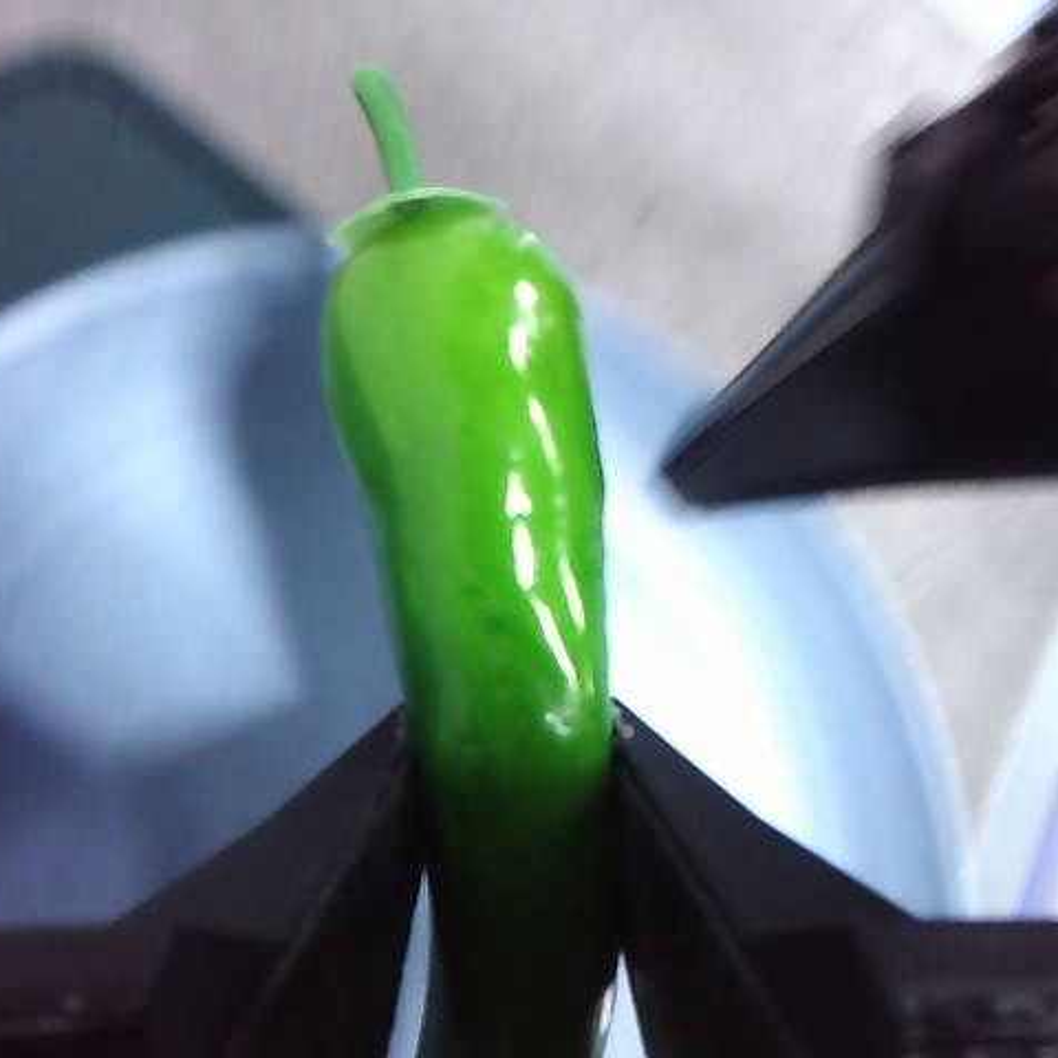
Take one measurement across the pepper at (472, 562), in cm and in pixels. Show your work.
True size ≈ 2.4 cm
Endpoints: (388, 575), (602, 544)
Size in the image = sqrt((602 - 388)^2 + (575 - 544)^2) = 216 px
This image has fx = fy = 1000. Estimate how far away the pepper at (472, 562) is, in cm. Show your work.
Depth = focal length * true size / size in the image = 1000 * 2.4 / 216 = 11.1 cm
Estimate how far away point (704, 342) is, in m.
0.433
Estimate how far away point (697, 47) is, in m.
0.544
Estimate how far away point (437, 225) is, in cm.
11.4
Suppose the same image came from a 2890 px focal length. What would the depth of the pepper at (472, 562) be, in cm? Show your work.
Depth = focal length * true size / size in the image = 2890 * 2.4 / 216 = 32.1 cm
